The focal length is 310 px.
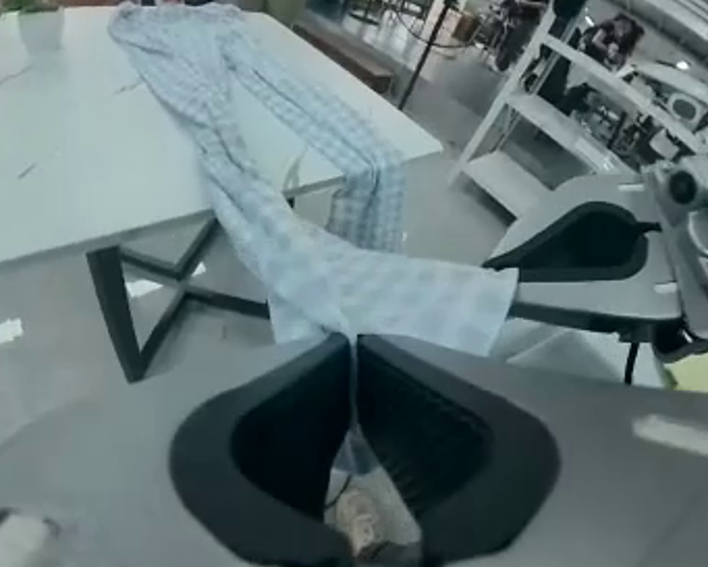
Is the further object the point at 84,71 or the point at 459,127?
the point at 459,127

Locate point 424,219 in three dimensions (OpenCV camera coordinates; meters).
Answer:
(0.377, -0.330, 1.625)

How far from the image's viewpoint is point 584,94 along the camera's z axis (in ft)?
6.09

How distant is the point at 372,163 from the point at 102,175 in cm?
30.7

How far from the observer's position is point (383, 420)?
0.365 feet

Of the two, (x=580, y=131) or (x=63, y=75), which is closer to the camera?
(x=63, y=75)

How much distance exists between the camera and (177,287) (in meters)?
0.93

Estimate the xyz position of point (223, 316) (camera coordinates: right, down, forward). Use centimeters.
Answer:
(-40.5, 11.8, 97.2)

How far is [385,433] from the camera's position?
11.0cm

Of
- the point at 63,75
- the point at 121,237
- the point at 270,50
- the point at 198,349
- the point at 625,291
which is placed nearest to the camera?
the point at 625,291

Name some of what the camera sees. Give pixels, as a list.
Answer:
- cloth [341,285]

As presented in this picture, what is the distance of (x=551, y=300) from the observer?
159 mm

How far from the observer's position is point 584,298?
152 mm

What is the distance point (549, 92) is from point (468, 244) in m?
1.50

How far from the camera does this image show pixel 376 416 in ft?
0.37

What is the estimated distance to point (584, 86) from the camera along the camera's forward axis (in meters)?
1.78

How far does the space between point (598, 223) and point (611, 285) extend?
0.130 feet

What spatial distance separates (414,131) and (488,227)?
4.795 ft
